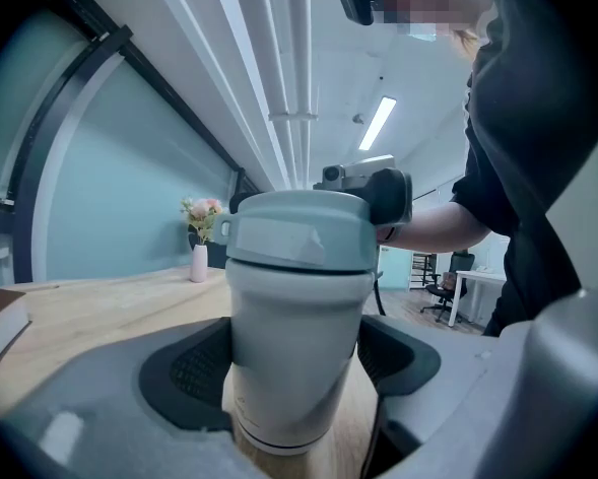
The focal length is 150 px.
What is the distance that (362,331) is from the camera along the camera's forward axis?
0.240 ft

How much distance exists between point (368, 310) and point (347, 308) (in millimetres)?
2657

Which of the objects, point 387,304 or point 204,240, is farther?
point 387,304

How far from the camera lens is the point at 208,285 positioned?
44.2 centimetres

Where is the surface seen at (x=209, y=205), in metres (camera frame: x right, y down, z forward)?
(-0.313, -0.122, 0.486)

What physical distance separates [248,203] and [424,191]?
4215 mm

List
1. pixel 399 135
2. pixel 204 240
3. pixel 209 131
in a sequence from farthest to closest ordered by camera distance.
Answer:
pixel 399 135
pixel 209 131
pixel 204 240

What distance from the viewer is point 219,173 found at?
1.43 meters

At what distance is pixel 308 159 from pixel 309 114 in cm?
78.5

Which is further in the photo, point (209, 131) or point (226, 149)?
point (226, 149)

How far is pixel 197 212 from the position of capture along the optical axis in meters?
0.46

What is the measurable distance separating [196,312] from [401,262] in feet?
13.78

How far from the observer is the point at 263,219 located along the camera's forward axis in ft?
0.18

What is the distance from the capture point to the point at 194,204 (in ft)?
1.55

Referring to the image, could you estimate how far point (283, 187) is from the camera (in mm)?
2831

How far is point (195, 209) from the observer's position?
0.46m

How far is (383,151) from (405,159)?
769 mm

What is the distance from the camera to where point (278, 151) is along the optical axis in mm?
1810

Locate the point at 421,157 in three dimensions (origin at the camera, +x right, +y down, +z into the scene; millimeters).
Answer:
(2902, -1941, 2851)

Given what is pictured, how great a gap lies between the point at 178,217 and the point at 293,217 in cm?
126.4

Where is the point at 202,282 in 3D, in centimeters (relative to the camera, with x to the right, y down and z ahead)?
(-32.9, 14.7, 45.6)

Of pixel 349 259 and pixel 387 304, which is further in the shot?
pixel 387 304

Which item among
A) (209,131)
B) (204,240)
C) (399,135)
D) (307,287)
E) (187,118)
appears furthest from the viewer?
(399,135)
